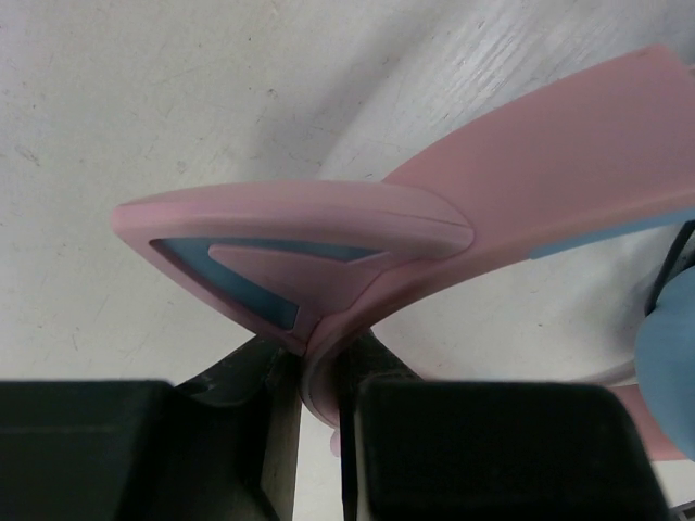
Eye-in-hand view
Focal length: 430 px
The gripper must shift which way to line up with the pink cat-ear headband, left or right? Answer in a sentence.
To grasp the pink cat-ear headband, the jaws have to slide right.
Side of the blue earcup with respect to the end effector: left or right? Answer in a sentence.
To reach the blue earcup, the hand has to go right.
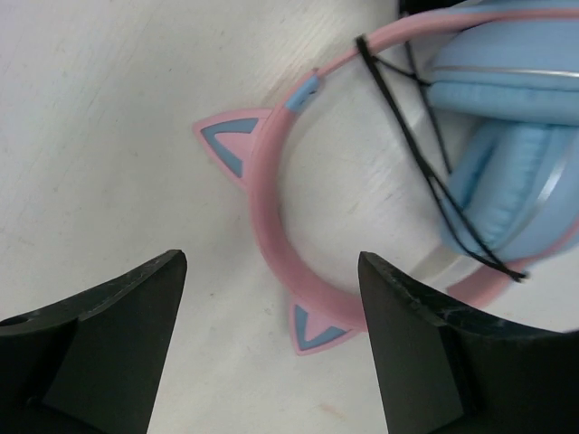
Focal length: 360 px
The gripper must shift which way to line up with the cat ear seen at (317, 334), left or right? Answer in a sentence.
To grasp the cat ear seen at (317, 334), the jaws have to slide right.
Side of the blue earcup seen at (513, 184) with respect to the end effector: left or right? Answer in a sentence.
To reach the blue earcup seen at (513, 184), the hand has to go right.
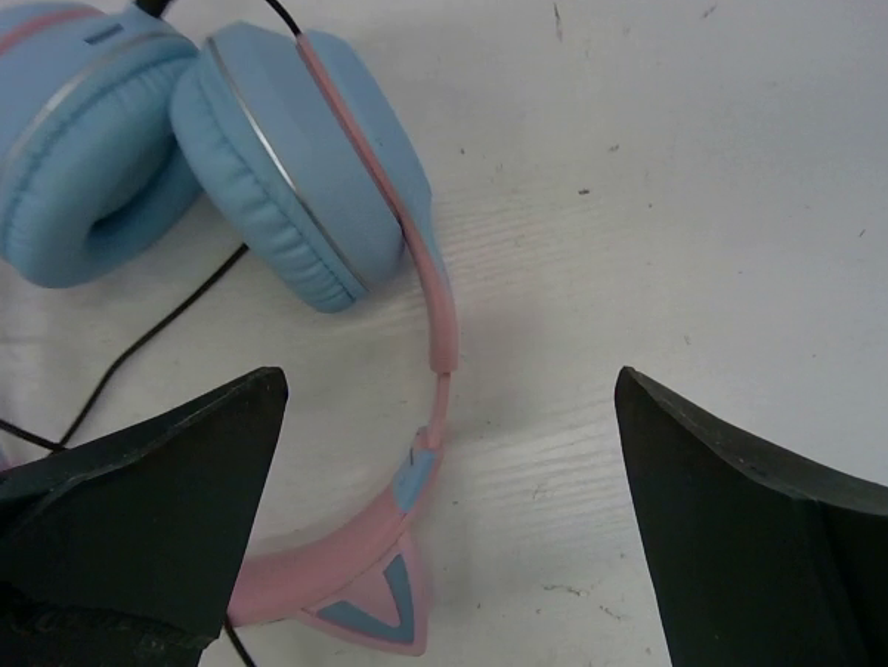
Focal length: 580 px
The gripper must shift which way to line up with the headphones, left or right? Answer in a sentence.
To grasp the headphones, the jaws have to slide left.
